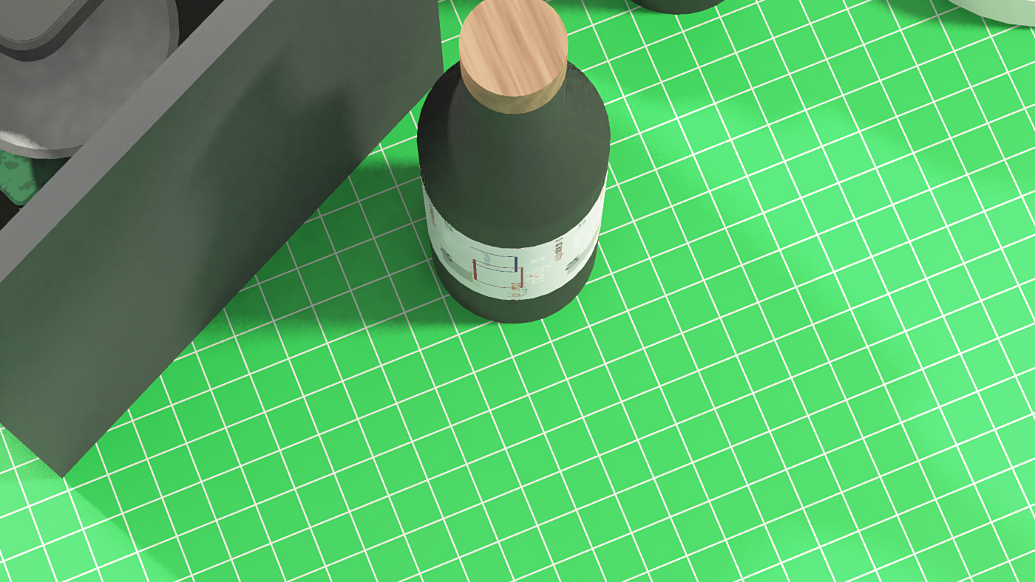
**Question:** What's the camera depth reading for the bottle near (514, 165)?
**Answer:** That's 78.5 cm.

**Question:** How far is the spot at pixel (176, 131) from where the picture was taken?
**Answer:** Looks like 75.8 cm.

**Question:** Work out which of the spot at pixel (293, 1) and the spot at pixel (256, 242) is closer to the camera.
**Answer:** Should be the spot at pixel (293, 1).

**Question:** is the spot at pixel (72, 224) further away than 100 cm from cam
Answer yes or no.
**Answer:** no

